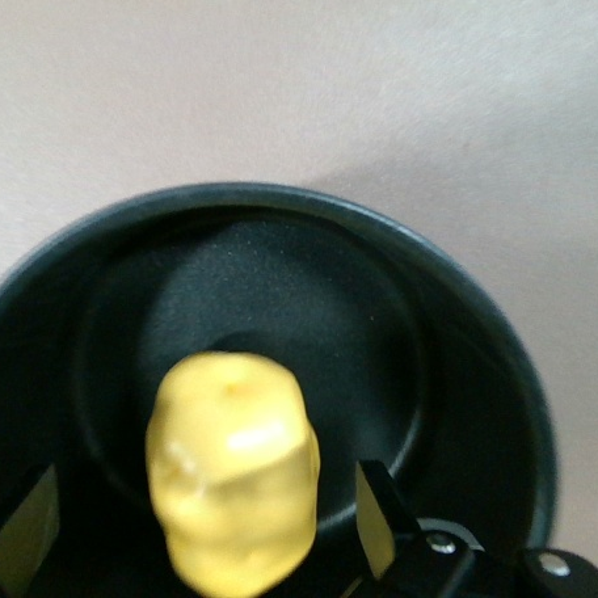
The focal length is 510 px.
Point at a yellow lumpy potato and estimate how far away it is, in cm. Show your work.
Location: (231, 484)
Edge pixels: (147, 474), (319, 474)
Size in the image = 319 − 147 = 172 px
True size ≈ 6.3 cm
Distance = focal length × true size ÷ size in the image = 510 × 6.3 ÷ 172 = 18.7 cm
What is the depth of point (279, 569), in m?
0.18
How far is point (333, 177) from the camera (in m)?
0.20
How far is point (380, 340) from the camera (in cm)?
21.2
